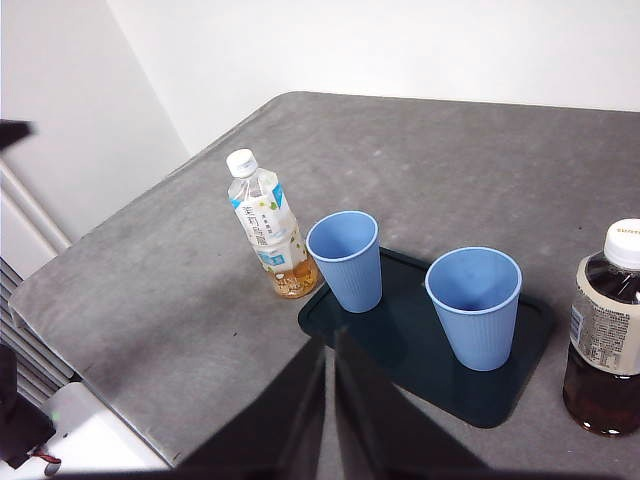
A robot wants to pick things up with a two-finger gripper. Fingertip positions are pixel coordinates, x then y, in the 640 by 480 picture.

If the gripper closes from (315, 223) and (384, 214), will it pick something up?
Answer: No

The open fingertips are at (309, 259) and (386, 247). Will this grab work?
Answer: Yes

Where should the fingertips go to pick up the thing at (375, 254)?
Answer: [[310, 264], [384, 239]]

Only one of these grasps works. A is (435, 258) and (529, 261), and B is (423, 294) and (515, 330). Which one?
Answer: B

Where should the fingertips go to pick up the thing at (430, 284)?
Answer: [[424, 298], [525, 294]]

